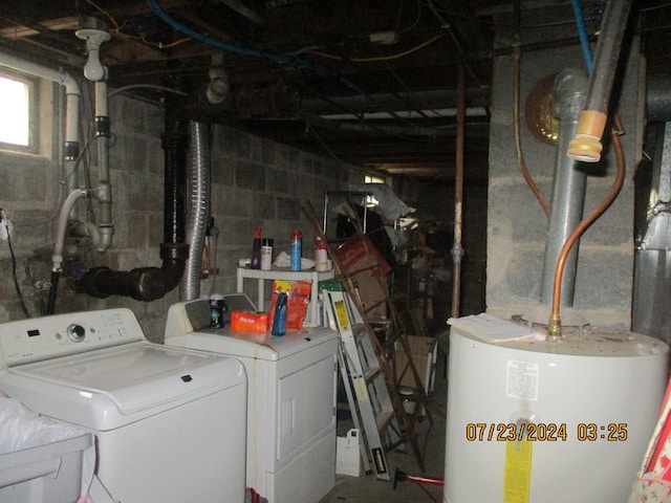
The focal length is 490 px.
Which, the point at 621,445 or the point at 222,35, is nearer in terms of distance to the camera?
the point at 621,445

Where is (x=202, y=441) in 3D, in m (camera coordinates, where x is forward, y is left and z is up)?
(1.86, 0.50, -0.72)

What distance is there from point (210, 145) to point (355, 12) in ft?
5.44

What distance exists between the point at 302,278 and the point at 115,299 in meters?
1.05

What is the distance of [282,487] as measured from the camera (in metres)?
2.37

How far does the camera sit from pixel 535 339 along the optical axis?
1.48 metres

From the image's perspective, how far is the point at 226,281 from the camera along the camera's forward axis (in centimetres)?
359

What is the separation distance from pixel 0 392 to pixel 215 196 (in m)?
2.05

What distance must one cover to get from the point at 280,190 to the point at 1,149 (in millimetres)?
2390

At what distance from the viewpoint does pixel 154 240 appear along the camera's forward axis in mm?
2941

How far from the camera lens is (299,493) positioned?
2.51 metres

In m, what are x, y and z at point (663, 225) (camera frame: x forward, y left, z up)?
(2.68, -1.80, 0.14)

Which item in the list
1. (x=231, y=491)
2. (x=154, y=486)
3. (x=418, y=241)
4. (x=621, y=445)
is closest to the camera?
(x=621, y=445)

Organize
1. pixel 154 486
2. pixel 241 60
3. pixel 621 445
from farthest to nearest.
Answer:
pixel 241 60, pixel 154 486, pixel 621 445

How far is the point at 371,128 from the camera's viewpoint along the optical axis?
362cm

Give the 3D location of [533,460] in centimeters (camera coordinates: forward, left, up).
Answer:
(135, -54, -58)

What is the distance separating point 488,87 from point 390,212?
7.68 feet

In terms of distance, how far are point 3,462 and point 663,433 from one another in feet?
5.06

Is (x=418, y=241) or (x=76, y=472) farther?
(x=418, y=241)

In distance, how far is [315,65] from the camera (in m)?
2.34

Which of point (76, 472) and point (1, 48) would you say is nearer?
point (76, 472)

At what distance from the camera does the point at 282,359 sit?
7.59 ft

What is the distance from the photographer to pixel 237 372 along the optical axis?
6.84ft
